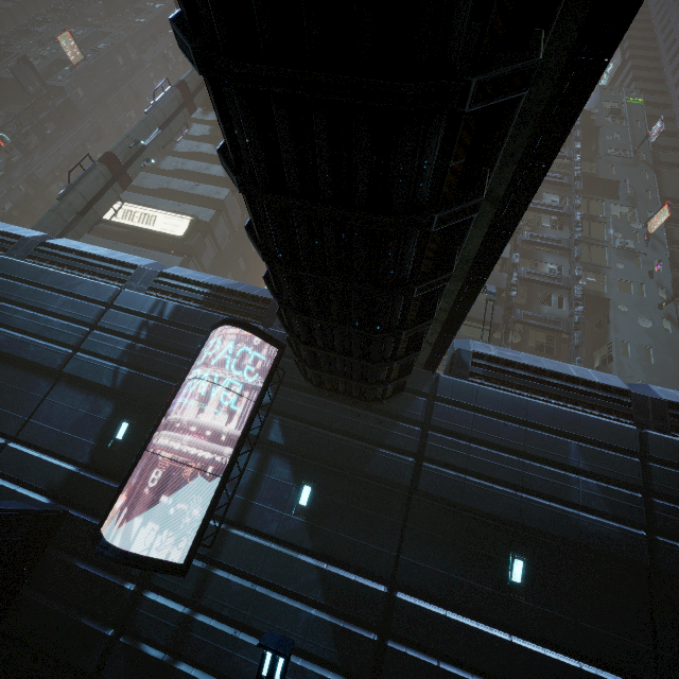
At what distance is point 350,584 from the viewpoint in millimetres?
8367

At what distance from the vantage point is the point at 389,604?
841cm

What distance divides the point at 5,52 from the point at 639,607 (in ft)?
269

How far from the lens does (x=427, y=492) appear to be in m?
9.29

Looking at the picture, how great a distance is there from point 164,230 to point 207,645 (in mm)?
30555

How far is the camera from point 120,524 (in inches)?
367

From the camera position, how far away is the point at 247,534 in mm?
9008

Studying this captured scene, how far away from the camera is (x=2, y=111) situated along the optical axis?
150 feet

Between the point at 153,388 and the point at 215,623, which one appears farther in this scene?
the point at 153,388

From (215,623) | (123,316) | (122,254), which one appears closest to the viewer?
(215,623)

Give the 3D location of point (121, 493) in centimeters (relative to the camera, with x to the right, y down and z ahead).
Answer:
(-584, 413, 909)

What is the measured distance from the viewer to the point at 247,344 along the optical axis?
38.3 ft

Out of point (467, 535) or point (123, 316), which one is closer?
point (467, 535)

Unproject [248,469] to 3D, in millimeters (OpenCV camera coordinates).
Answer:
(-2647, 3792, 9906)

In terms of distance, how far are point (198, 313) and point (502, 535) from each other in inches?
459

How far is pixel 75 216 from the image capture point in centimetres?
2034

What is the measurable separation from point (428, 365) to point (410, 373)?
2.68m

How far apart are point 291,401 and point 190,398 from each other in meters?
3.22

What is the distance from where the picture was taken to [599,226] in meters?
30.7

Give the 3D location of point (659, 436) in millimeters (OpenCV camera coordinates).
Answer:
(9216, 2797, 9781)

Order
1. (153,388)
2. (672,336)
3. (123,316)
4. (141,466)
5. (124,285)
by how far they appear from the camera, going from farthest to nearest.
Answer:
(672,336), (124,285), (123,316), (153,388), (141,466)

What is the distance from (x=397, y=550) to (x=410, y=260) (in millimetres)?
8024

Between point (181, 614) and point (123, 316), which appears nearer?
point (181, 614)
